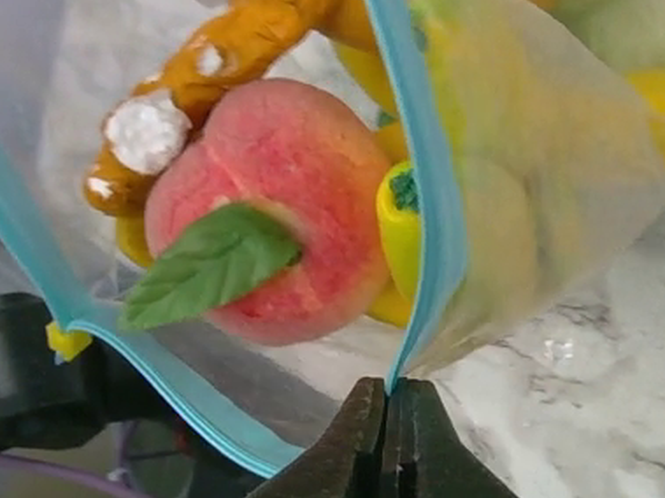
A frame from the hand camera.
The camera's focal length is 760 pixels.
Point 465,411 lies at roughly 389 millimeters from the camera.
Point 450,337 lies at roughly 149 millimeters from the camera.
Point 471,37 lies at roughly 141 millimeters from the camera.
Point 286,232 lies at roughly 201 millimeters from the camera.
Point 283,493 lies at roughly 90 millimeters from the camera.
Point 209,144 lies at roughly 208 millimeters from the camera.
